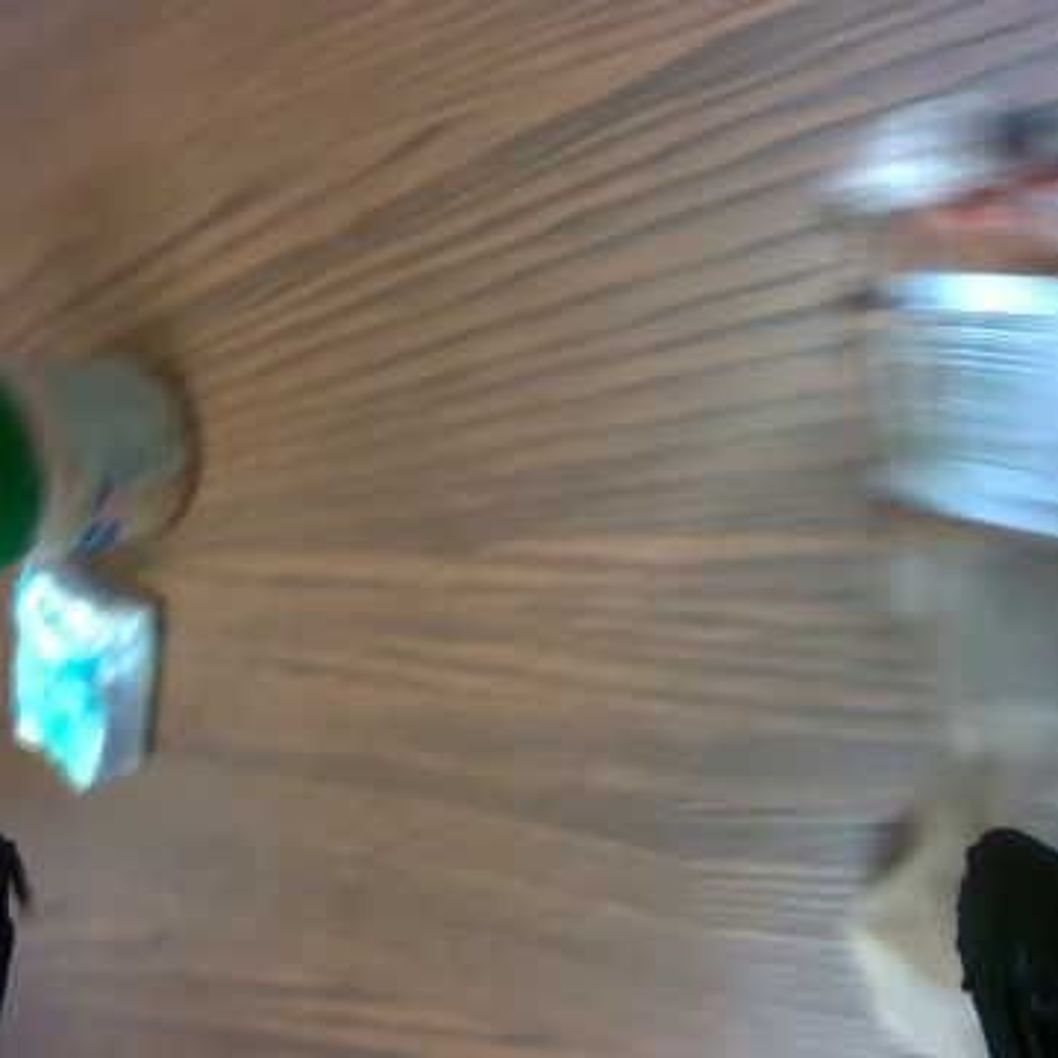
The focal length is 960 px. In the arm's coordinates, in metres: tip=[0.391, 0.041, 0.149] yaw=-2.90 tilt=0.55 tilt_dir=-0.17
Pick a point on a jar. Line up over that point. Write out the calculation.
Jar: pixel (22, 465)
Spot straight below the gripper: (831, 546)
Gap right in the picture ~ -0.220 m
Gap up in the picture ~ 0.010 m
Picture right, in the arm's axes = (cos(yaw), sin(yaw)) = (cos(-2.90), sin(-2.90)) = (-0.971, -0.239)
Picture up, in the arm's axes = (-sin(yaw), cos(yaw)) = (0.239, -0.971)
Move = gap right * picture right + gap up * picture up = -0.220 * (-0.971, -0.239) + 0.010 * (0.239, -0.971) = (0.216, 0.043) m
Goal = tip + move = (0.391, 0.041) + (0.216, 0.043) = (0.607, 0.084) m
Length of the move = sqrt(0.216**2 + 0.043**2) = 0.220 m
Lined up before moving (within 0.02 m)? 0.220 >= 0.02, so no
